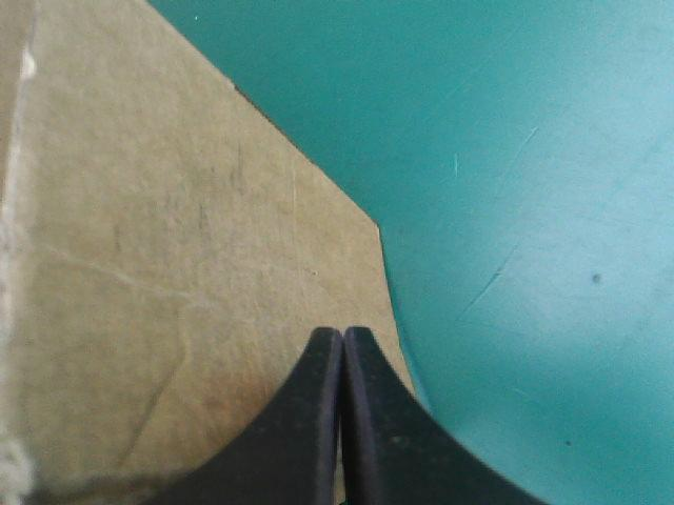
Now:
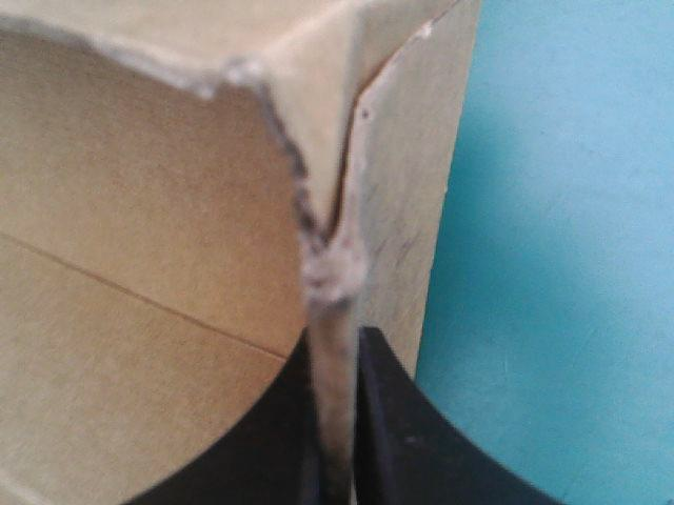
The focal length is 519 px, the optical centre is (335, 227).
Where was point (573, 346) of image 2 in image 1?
[503, 153]
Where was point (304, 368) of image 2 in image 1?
on the gripper
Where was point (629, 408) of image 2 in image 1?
[545, 204]
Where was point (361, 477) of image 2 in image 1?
on the gripper
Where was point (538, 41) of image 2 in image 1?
out of view
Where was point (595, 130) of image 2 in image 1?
out of view
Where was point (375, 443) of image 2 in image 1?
on the gripper
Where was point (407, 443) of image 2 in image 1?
on the gripper
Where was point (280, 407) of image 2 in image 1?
on the gripper
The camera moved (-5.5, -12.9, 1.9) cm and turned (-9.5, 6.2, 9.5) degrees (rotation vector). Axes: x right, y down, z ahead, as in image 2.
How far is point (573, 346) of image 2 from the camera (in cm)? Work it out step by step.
In image 1: (503, 153)
Lens distortion: small
With the camera's turn undone = (503, 153) rotated by (9.5, -6.2, -9.5) degrees = (427, 43)
Shift in y = 43 - 346 = -303 px
Pixels from centre = 43 - 227 = -184 px
Depth = (focal length · move down - pixels from centre · move ahead) / shift = (519 · (-12.9) - (-184) · 1.9) / (-303) = (-6695.1 - (-349.6)) / (-303) = -6345.5 / (-303) = 20.9 cm
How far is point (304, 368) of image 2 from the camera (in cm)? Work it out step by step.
In image 1: it moves with the camera, so can't triangulate
Depth by eye ≈ 9.7 cm
